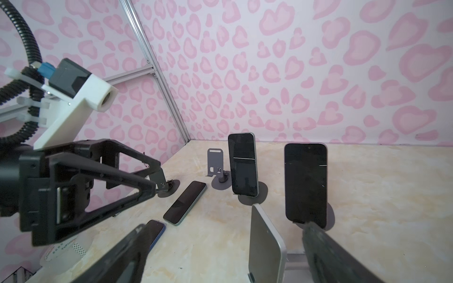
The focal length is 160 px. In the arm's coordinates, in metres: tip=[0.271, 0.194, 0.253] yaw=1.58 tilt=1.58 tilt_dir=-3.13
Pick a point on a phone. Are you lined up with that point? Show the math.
Phone: at (241, 142)
Going straight down, the gripper lands: below the picture
Offset right in the picture ≈ 0.015 m
Offset up in the picture ≈ 0.278 m
Picture right, in the arm's axes = (cos(yaw), sin(yaw)) = (cos(1.58), sin(1.58)) = (-0.009, 1.000)
Picture up, in the arm's axes = (-sin(yaw), cos(yaw)) = (-1.000, -0.009)
Move = offset right × picture right + offset up × picture up = 0.015 × (-0.009, 1.000) + 0.278 × (-1.000, -0.009) = (-0.278, 0.012) m
Goal = tip + move = (0.271, 0.194) + (-0.278, 0.012) = (-0.007, 0.206) m
Length of the move = √((-0.278)² + 0.012²) = 0.278 m
Lined up (within 0.02 m)? 0.278 ≥ 0.02, so no
